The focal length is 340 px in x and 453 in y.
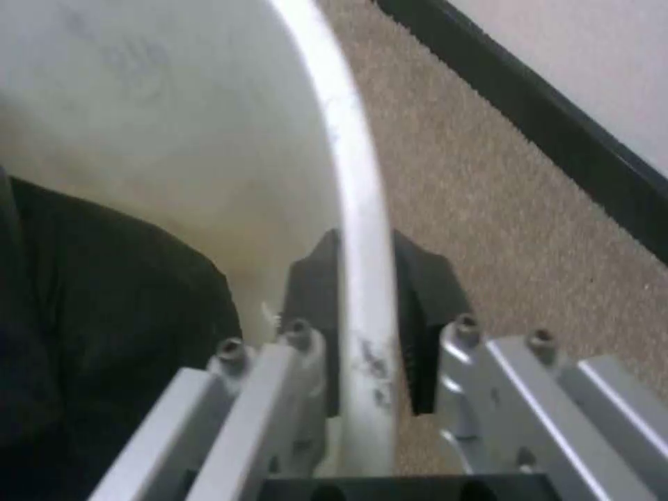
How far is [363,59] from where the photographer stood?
1.437ft

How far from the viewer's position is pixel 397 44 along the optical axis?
43.8 centimetres

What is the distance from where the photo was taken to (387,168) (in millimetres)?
398

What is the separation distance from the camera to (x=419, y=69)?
425 millimetres

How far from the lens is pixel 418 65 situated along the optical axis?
427 millimetres

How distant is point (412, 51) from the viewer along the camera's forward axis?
1.419 ft
